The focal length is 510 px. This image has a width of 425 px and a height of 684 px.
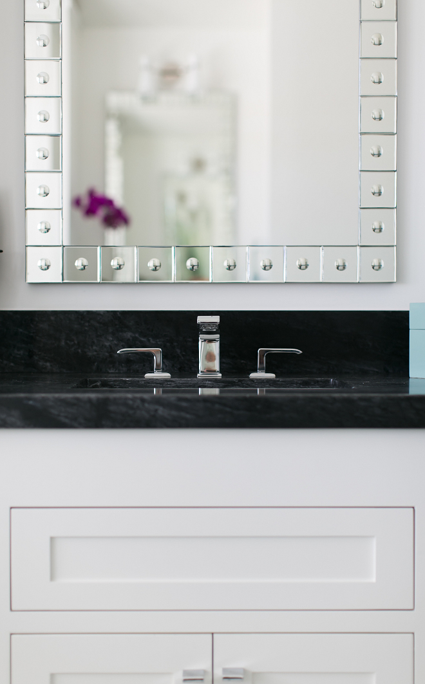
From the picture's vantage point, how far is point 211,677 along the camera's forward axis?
34.5 inches

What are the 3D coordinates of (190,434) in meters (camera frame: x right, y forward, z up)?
(-0.04, 0.86, -0.16)

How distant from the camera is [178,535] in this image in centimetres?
86

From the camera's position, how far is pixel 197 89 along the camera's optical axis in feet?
4.42

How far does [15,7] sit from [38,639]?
58.6 inches

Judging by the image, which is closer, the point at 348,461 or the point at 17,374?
the point at 348,461

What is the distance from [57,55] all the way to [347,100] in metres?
0.77

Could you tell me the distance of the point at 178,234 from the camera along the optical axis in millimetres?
1353

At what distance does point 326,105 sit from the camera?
1347 mm

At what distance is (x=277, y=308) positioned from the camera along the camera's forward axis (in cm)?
137

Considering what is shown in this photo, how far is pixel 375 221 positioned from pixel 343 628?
97 cm

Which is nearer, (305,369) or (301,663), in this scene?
(301,663)

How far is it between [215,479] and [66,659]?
40 cm

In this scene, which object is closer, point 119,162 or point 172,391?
point 172,391

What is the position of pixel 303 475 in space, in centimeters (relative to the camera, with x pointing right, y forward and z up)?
(15, 87, -23)

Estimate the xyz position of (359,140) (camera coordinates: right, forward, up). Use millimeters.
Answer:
(390, 1354, 534)

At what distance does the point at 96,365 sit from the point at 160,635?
673mm

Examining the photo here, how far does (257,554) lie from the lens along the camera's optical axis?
2.85 feet

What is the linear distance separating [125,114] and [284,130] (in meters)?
0.42

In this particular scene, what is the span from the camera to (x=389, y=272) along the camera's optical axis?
1.36 m

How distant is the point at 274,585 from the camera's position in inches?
34.1
